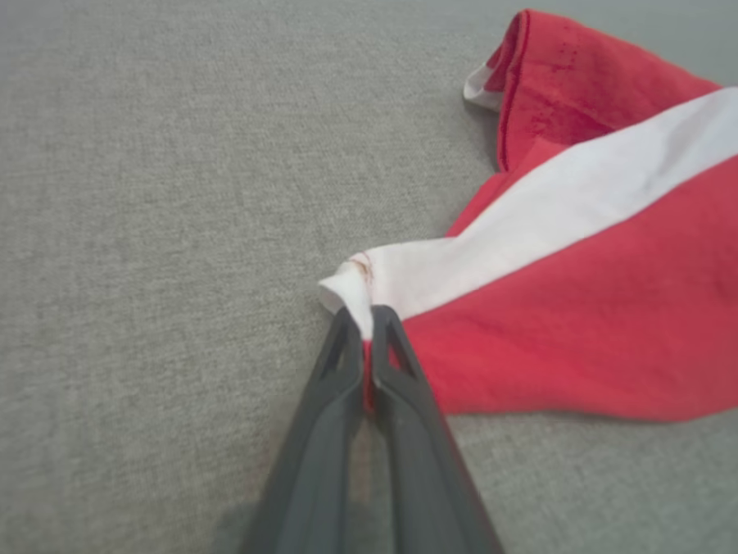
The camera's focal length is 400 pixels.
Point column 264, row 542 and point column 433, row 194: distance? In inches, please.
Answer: 4.5 in
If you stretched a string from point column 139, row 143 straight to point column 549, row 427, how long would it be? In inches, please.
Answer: 5.7 in
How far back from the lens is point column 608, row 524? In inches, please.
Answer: 3.8 in
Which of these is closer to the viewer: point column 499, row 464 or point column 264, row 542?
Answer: point column 264, row 542
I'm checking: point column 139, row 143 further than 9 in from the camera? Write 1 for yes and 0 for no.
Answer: 0
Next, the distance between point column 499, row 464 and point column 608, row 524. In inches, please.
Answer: 1.3 in
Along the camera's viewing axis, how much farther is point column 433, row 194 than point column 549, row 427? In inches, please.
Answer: 1.3 in
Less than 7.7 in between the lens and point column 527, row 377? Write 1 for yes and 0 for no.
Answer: 1
